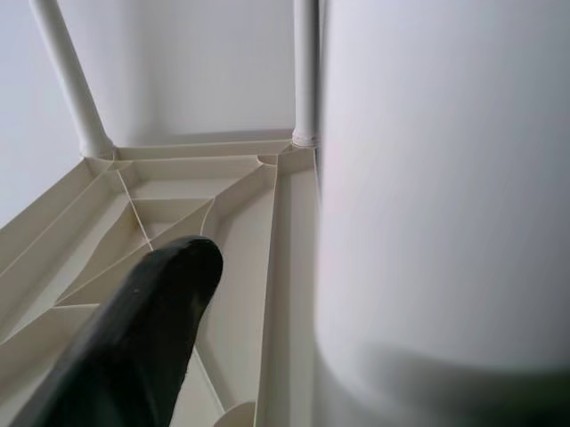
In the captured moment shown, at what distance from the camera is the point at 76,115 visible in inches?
17.93

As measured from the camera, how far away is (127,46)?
49.2 centimetres

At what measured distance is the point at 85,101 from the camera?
17.97 inches

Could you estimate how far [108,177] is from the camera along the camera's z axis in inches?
16.92

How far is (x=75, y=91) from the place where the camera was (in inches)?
17.61

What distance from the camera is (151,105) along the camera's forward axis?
0.53 meters

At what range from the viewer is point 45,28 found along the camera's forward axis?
0.42 m

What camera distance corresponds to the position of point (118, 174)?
0.44 meters
